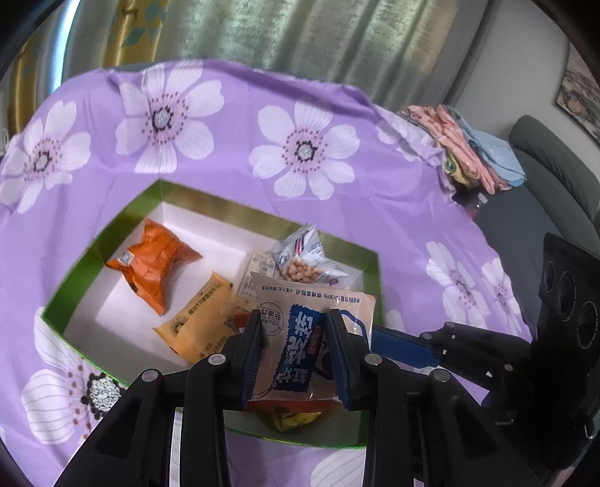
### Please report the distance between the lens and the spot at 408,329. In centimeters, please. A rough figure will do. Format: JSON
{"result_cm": 27}

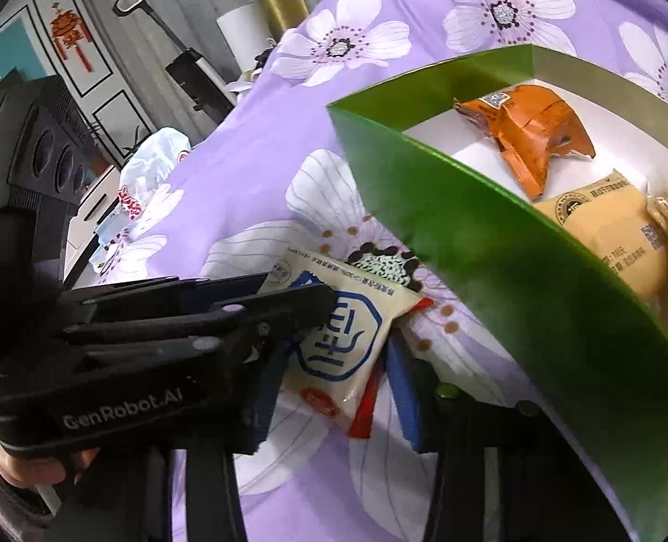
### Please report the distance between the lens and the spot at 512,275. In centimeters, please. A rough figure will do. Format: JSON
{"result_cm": 7}

